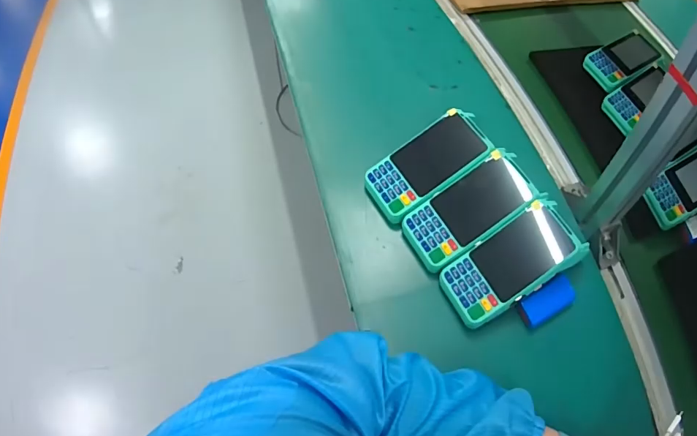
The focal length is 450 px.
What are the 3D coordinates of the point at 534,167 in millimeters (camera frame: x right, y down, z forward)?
(244, -64, 549)

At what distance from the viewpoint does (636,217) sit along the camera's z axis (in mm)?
507

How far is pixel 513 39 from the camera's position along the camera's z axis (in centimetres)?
68.4

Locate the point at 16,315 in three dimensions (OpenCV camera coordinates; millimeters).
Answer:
(-1080, 333, 1163)

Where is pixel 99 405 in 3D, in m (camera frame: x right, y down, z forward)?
(-0.675, 0.529, 1.028)

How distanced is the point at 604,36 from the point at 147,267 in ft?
4.411

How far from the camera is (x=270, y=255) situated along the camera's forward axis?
132.0 centimetres

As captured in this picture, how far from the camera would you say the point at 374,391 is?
0.341 metres

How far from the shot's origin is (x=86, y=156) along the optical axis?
151.1 cm

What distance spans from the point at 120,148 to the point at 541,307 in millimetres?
1560

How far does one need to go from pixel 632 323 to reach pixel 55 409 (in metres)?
1.360

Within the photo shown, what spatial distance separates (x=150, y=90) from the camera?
164.0 centimetres

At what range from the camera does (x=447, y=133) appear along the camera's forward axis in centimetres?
80.4

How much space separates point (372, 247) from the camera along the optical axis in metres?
0.512

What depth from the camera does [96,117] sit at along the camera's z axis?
1589 millimetres

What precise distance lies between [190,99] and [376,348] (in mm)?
1496
